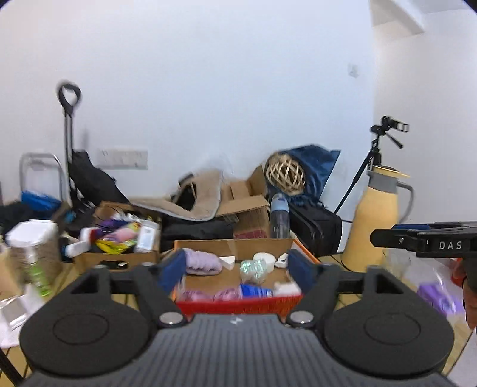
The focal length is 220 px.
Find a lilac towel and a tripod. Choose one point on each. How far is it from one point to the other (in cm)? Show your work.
Lilac towel: pixel (199, 262), depth ≈ 50.4 cm
Tripod: pixel (373, 159), depth ≈ 102.9 cm
Difference in the image plane ≈ 89.9 cm
Depth difference = 102.9 − 50.4 = 52.5 cm
Distance = √(difference in the image plane² + depth difference²) = √(89.9² + 52.5²) = 104.1 cm
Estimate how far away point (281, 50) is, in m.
1.001
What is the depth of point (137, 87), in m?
0.874
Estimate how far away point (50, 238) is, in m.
0.379
